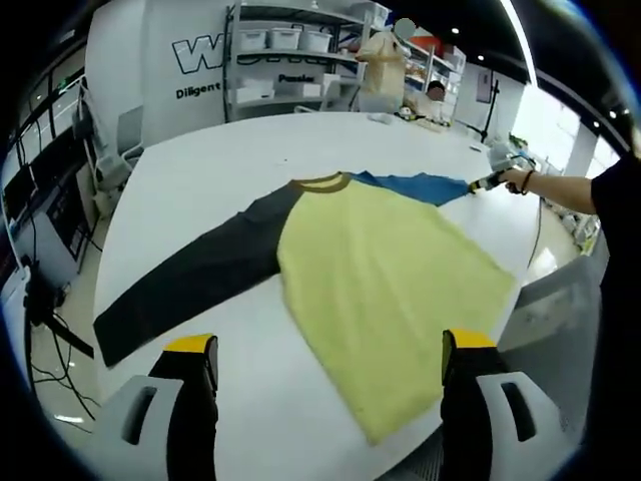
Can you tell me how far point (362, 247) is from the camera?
311 millimetres

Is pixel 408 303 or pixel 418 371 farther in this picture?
pixel 408 303

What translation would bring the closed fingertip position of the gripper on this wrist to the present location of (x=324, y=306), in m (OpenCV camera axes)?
(0.001, 0.025, 0.112)

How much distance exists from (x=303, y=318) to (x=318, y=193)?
24.8cm

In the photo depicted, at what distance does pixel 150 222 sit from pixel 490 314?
2.021ft

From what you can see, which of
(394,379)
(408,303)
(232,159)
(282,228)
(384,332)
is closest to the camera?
(394,379)

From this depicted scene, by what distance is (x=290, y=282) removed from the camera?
0.824 feet

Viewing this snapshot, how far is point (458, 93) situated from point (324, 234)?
5.28 meters

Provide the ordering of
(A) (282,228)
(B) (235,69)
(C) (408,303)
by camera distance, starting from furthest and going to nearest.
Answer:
1. (B) (235,69)
2. (A) (282,228)
3. (C) (408,303)

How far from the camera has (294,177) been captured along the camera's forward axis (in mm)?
450

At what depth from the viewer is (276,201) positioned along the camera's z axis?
36.7 centimetres

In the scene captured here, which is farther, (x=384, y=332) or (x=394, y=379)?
(x=384, y=332)

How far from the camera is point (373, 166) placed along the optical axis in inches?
21.12

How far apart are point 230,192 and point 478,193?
2.245ft

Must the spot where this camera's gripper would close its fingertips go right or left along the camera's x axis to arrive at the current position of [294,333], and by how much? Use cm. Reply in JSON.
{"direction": "left", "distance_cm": 3.0}

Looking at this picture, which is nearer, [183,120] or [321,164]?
[321,164]

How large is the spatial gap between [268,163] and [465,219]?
1.605 ft

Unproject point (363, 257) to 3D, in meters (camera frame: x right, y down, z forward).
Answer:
(0.053, 0.023, 0.297)

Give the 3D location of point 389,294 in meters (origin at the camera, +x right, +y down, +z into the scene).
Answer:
(0.081, 0.068, 0.257)

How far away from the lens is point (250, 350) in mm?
194

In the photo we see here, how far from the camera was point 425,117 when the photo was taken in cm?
122.4

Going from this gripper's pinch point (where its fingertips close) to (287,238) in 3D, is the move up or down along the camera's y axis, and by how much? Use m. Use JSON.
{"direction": "up", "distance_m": 0.053}

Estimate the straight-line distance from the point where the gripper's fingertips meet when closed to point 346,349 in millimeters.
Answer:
103

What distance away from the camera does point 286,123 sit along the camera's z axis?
80.5 cm

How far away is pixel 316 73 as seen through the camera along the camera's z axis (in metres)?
2.26

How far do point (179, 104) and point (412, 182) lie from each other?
2.51 metres

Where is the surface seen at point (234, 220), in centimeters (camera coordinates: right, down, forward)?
(-15.0, -3.2, 33.0)
